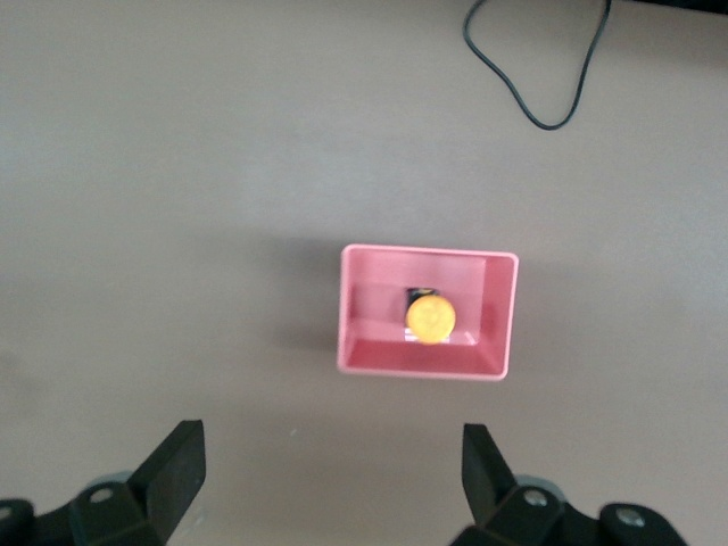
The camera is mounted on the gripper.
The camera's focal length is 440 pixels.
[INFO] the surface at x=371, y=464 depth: 461mm
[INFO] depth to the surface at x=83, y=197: 426mm
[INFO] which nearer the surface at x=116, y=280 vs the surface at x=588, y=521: The surface at x=588, y=521
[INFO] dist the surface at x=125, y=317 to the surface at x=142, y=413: 102mm
